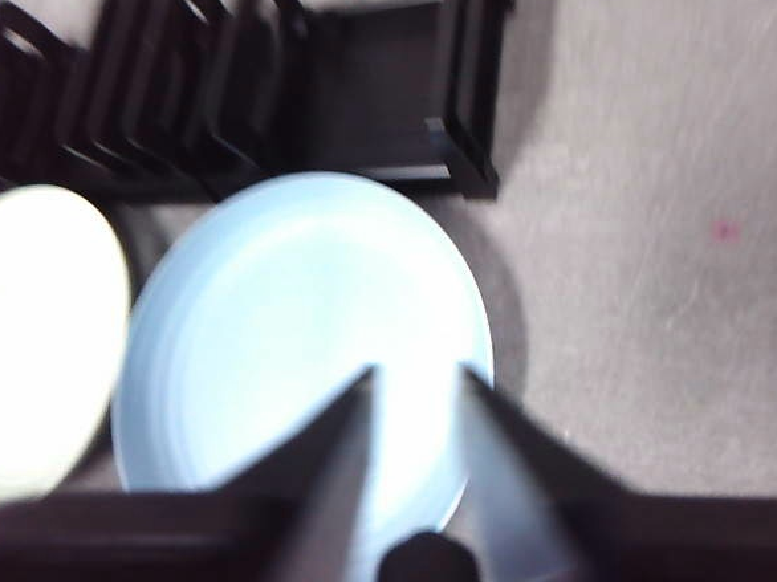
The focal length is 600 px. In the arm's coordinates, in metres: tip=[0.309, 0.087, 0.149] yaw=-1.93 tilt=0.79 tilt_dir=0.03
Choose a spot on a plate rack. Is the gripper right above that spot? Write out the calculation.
Plate rack: at (248, 92)
Where the gripper would land: (531, 426)
Offset right in the image ≈ -0.122 m
Offset up in the image ≈ 0.158 m
Image right, in the arm's axes = (cos(yaw), sin(yaw)) = (cos(-1.93), sin(-1.93)) = (-0.352, -0.936)
Image up, in the arm's axes = (-sin(yaw), cos(yaw)) = (0.936, -0.352)
Move = offset right * image right + offset up * image up = -0.122 * (-0.352, -0.936) + 0.158 * (0.936, -0.352) = (0.191, 0.059) m
Target = tip + move = (0.309, 0.087) + (0.191, 0.059) = (0.500, 0.146) m
Length of the move = sqrt(0.191^2 + 0.059^2) = 0.200 m
Lined up (within 0.02 m)? 0.200 >= 0.02, so no
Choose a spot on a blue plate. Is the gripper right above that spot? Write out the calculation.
Blue plate: at (304, 345)
Where the gripper would land: (531, 426)
Offset right in the image ≈ -0.113 m
Offset up in the image ≈ 0.041 m
Image right, in the arm's axes = (cos(yaw), sin(yaw)) = (cos(-1.93), sin(-1.93)) = (-0.352, -0.936)
Image up, in the arm's axes = (-sin(yaw), cos(yaw)) = (0.936, -0.352)
Move = offset right * image right + offset up * image up = -0.113 * (-0.352, -0.936) + 0.041 * (0.936, -0.352) = (0.078, 0.091) m
Target = tip + move = (0.309, 0.087) + (0.078, 0.091) = (0.387, 0.178) m
Length of the move = sqrt(0.078^2 + 0.091^2) = 0.120 m
Lined up (within 0.02 m)? 0.120 >= 0.02, so no
